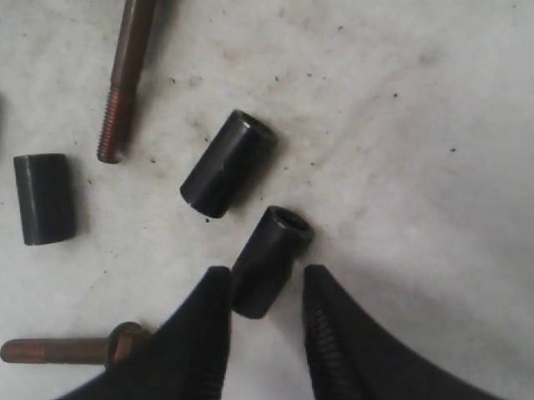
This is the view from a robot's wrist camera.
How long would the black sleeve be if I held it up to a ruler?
1.4 inches

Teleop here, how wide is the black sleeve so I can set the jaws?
0.7 inches

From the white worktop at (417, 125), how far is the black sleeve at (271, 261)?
2.4 inches

